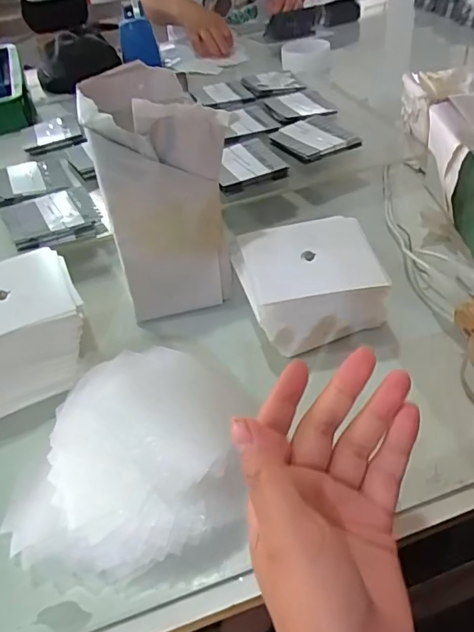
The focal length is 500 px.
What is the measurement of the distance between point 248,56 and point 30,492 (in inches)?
37.81

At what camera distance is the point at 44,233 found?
1.643 feet

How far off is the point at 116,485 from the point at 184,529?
0.052 meters

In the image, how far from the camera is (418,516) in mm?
320

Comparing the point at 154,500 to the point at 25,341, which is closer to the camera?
the point at 154,500

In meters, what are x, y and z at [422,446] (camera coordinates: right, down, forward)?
(0.130, 0.092, 0.352)

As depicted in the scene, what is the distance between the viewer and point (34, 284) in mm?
400

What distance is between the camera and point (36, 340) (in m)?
0.371

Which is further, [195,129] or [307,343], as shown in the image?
[307,343]

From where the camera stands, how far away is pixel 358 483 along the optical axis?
26.7cm

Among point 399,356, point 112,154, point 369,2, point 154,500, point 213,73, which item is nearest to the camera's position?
point 154,500

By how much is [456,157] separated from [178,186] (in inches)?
10.91

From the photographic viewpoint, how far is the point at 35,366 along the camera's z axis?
1.253 feet

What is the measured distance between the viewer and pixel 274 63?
1004mm

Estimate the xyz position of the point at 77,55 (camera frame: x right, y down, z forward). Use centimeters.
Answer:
(-31.3, -51.2, 98.7)

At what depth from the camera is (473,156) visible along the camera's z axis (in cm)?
46.4

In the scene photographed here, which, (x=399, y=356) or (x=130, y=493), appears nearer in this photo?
(x=130, y=493)

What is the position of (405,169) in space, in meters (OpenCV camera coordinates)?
(0.210, -0.182, 0.626)

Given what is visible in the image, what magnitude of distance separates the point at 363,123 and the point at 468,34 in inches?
25.71

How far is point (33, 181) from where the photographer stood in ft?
1.916

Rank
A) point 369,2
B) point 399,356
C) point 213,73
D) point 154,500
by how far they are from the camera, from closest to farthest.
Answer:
point 154,500 → point 399,356 → point 213,73 → point 369,2

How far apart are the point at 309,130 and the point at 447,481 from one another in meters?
0.427

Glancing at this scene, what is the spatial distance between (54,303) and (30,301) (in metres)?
0.020
